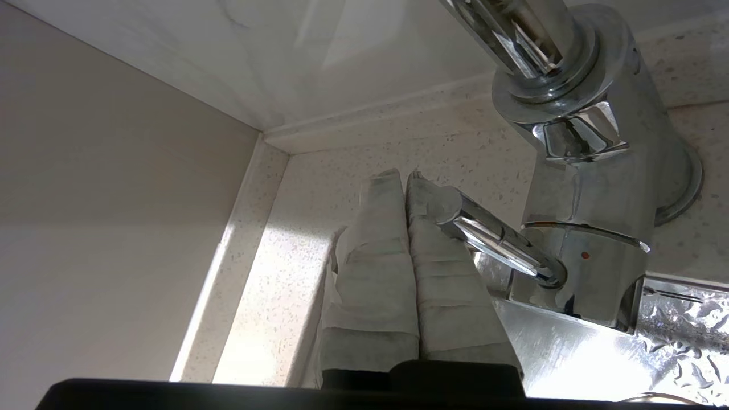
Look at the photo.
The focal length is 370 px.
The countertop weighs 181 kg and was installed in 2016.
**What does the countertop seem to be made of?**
The countertop seems to be made of speckled stone or a stone-like material.

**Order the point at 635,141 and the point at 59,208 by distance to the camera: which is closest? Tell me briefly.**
The point at 635,141 is closer to the camera.

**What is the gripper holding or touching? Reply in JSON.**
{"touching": "faucet lever"}

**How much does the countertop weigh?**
The countertop weighs 181 kg.

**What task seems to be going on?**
Operating a faucet

